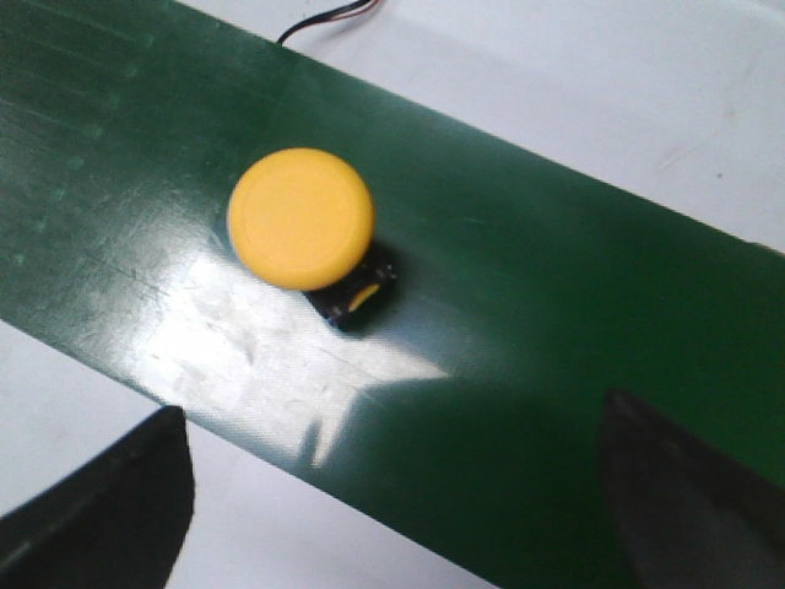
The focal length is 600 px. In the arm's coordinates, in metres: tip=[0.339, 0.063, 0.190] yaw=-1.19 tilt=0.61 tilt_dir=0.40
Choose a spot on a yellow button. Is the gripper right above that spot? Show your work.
Yellow button: pixel (301, 207)
Going straight down, the gripper lands at: (408, 442)
Error right in the picture ≈ -0.025 m
Error up in the picture ≈ 0.059 m
Picture right, in the arm's axes = (cos(yaw), sin(yaw)) = (cos(-1.19), sin(-1.19)) = (0.372, -0.928)
Picture up, in the arm's axes = (-sin(yaw), cos(yaw)) = (0.928, 0.372)
Move = error right * picture right + error up * picture up = -0.025 * (0.372, -0.928) + 0.059 * (0.928, 0.372) = (0.045, 0.045) m
New position = tip + move = (0.339, 0.063) + (0.045, 0.045) = (0.384, 0.108) m
Length of the move = sqrt(0.045^2 + 0.045^2) = 0.064 m
Lined up (within 0.02 m)? 0.064 >= 0.02, so no
